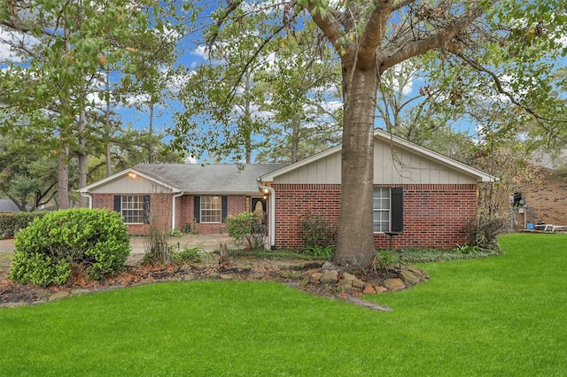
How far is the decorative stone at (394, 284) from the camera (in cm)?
628.1
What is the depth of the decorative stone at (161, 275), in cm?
722.7
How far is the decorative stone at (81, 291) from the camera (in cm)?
610.9
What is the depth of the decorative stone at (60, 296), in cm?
586.7
